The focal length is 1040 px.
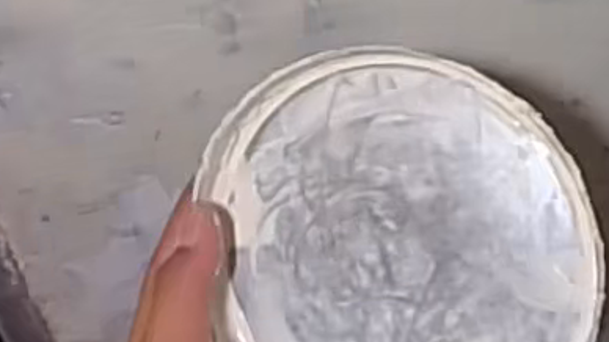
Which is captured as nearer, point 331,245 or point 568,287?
point 568,287

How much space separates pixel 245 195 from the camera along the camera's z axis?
0.398 metres

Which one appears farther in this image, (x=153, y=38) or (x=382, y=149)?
(x=153, y=38)

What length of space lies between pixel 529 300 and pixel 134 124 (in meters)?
0.231

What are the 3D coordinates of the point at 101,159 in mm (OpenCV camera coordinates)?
(-101, -6, 530)

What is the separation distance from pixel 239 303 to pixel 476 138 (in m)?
0.116

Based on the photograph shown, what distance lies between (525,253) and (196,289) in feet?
0.388

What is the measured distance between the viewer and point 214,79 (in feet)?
1.571

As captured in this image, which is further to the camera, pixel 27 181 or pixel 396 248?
pixel 27 181

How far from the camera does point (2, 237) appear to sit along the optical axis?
588mm

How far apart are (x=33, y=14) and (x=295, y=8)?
109 mm

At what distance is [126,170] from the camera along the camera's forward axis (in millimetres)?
536

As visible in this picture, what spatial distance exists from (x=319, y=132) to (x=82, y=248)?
25.9cm

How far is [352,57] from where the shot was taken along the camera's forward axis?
14.07 inches

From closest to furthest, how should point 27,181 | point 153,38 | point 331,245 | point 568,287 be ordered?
point 568,287
point 331,245
point 153,38
point 27,181

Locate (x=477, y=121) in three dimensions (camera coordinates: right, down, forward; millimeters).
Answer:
(59, -17, 350)

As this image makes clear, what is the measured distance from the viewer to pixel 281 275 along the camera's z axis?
395mm

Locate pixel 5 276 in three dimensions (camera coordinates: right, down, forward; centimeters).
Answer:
(-17.2, 6.1, 61.8)

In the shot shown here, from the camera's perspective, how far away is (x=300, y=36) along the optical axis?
456 mm

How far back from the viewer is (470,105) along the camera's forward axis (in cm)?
35.0

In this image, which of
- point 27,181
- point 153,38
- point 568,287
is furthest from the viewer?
point 27,181

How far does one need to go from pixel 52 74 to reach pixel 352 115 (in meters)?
0.168

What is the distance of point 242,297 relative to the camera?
40.4 centimetres
